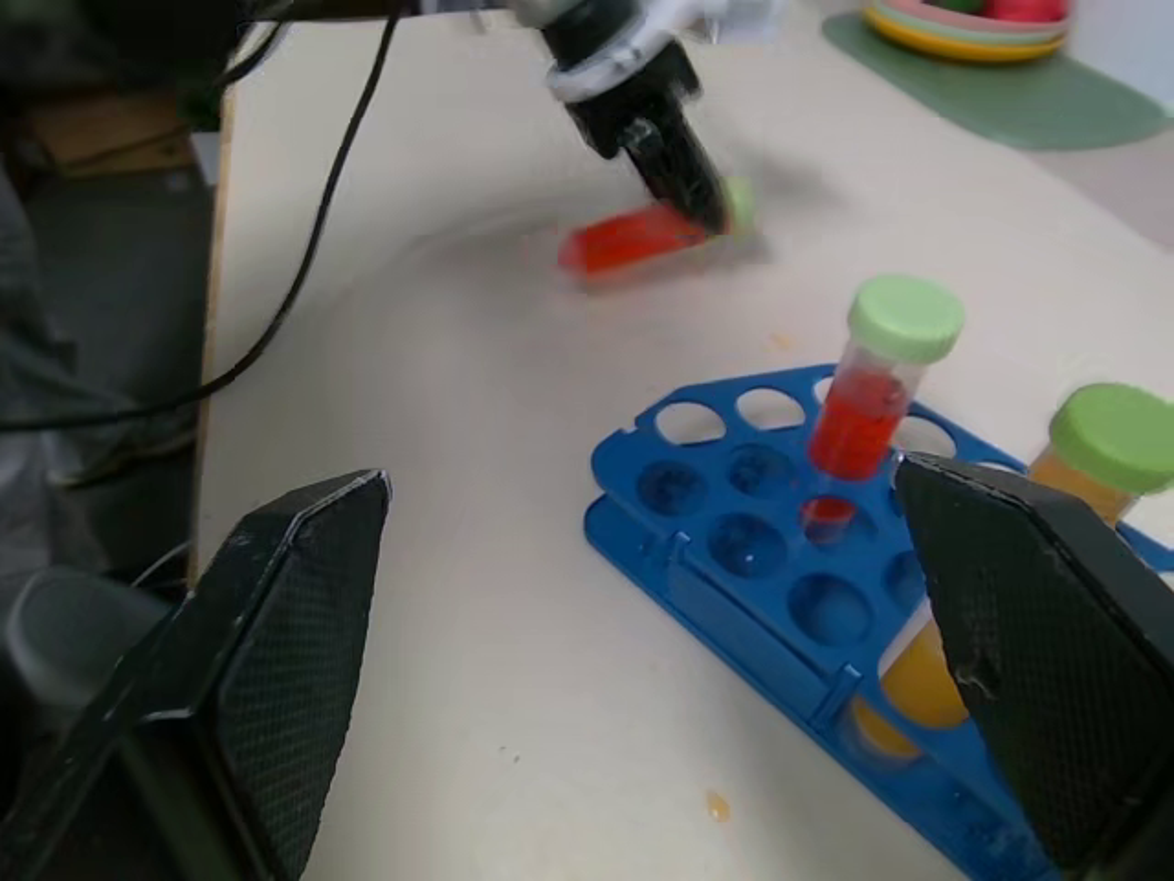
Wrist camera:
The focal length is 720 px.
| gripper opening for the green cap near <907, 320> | 3.3 centimetres |
